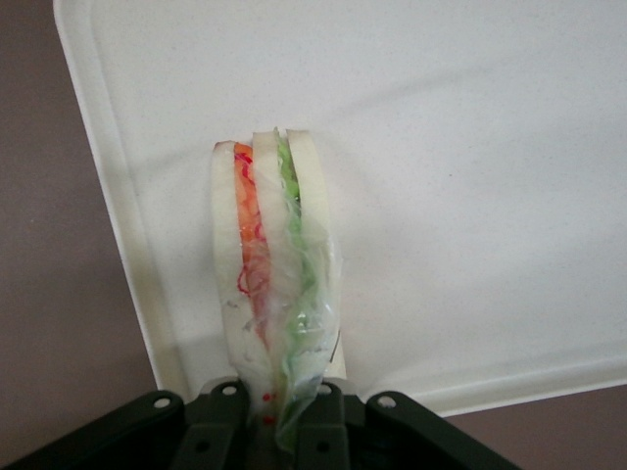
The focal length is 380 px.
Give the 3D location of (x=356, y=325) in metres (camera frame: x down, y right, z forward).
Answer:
(0.048, 0.022, 0.213)

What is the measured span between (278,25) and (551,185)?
0.165 meters

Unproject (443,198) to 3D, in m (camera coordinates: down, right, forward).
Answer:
(-0.023, 0.068, 0.203)

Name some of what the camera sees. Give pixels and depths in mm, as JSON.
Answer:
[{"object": "sandwich", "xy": [275, 284], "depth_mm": 126}]

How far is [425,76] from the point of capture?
0.636 ft

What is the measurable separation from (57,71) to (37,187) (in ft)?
0.201

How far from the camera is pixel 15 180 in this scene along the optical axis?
20.2 cm

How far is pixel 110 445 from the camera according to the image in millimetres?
93

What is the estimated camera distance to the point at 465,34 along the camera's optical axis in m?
0.191

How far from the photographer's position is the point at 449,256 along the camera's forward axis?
20.8cm

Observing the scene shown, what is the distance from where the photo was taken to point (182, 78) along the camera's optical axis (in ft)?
0.631

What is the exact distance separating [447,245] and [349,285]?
0.058 meters

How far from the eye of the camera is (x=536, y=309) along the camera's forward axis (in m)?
0.213

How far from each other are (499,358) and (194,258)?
18.1 centimetres

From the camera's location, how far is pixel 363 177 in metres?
0.201

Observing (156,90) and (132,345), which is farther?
(132,345)

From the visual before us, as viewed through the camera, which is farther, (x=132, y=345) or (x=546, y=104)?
(x=132, y=345)
